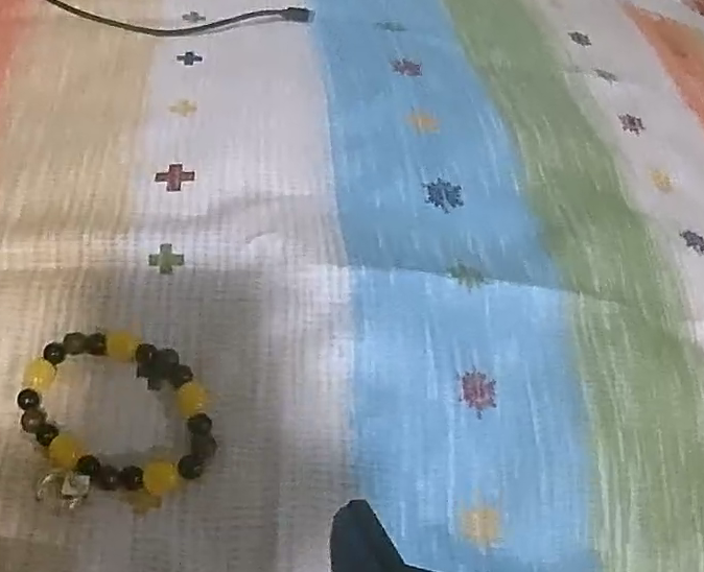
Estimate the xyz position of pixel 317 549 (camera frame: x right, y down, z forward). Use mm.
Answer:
(-10, 98, 228)

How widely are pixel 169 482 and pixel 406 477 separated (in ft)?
0.314

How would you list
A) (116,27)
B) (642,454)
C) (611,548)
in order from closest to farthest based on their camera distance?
(611,548), (642,454), (116,27)

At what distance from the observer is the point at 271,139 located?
0.354 metres

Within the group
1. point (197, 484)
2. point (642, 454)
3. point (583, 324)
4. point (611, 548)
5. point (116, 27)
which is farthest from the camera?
point (116, 27)

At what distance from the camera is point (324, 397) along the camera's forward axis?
26.6 centimetres

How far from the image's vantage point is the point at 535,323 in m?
0.313

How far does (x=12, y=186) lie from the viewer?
303 millimetres

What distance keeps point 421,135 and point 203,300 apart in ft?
0.580

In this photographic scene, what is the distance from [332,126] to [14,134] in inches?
7.27

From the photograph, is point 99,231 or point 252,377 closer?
point 252,377

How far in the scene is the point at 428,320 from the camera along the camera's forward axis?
11.70 inches

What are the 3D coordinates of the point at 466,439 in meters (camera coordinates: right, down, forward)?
(0.051, 0.064, 0.270)

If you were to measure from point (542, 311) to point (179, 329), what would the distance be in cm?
17.9

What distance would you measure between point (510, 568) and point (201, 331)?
0.548 ft

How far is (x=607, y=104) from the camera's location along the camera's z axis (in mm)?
466

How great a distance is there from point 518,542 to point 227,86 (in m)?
0.297

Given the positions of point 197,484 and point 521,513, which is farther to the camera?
point 521,513

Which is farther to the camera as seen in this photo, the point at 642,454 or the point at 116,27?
the point at 116,27

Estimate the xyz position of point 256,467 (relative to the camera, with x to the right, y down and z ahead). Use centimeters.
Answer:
(-3.6, 7.1, 24.3)

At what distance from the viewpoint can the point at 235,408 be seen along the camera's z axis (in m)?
0.256

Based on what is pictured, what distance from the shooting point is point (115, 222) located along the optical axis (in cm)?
29.9

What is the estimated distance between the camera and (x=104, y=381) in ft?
0.824
